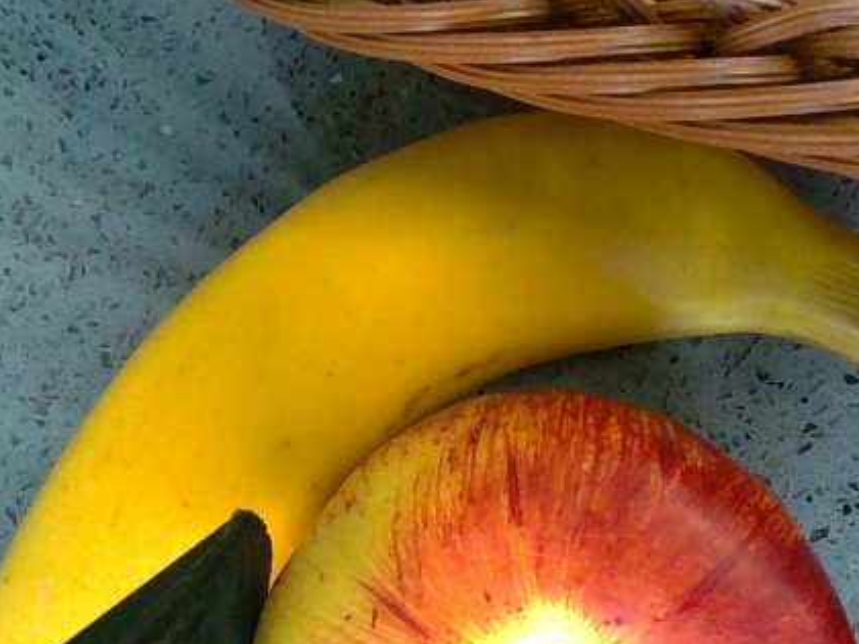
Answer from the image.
end effector tip to the red apple @ <553, 626> distance: 2.1 centimetres
